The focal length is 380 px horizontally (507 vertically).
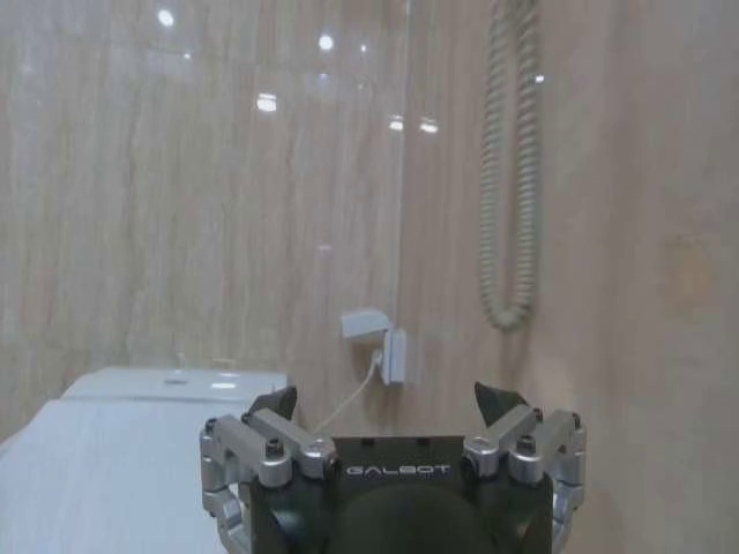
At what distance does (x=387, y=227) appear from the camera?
91.8 cm

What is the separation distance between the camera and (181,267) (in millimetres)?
864

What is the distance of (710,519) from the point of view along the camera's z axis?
173 mm

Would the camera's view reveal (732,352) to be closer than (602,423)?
Yes

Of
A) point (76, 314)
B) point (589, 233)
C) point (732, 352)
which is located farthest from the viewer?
point (76, 314)

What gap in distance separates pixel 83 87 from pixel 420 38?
0.799 metres

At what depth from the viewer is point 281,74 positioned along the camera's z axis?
3.059ft

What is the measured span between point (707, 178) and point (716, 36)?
0.175 feet

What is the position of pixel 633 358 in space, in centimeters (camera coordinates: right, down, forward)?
(15.8, 3.3, 22.1)

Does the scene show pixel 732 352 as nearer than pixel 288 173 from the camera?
Yes

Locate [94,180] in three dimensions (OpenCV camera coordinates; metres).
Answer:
(-0.651, -0.183, 0.860)

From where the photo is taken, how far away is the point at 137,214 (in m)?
0.867

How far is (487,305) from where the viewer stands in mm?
421

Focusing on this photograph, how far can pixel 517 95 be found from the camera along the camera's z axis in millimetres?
364

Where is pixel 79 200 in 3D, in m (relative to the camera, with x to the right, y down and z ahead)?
(-0.679, -0.147, 0.851)

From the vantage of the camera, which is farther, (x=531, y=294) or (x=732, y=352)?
(x=531, y=294)

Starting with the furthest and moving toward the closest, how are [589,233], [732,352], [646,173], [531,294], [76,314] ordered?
[76,314], [531,294], [589,233], [646,173], [732,352]

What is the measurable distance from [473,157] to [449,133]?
0.124m

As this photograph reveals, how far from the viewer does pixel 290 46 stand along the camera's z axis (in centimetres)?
94.0

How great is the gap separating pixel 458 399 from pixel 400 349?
0.321m

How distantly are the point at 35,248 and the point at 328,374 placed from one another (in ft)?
2.275

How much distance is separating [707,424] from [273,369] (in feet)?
2.595

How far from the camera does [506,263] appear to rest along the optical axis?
389 millimetres
